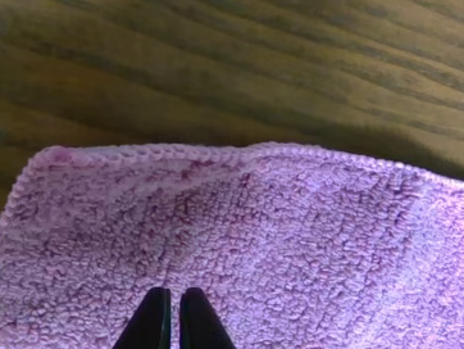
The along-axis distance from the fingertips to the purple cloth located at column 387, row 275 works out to 3 cm.
